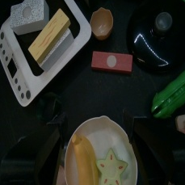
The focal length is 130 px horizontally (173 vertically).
What's the distance from my viewpoint to the black round dish seen at (159,35)? Measure in cm. 21.3 cm.
Determine the physical width of the little brown cup seen at (103,23). Measure in cm. 4.2 cm.
What depth does the camera see the salmon seen at (112,60) at? Measure in cm. 23.8 cm.
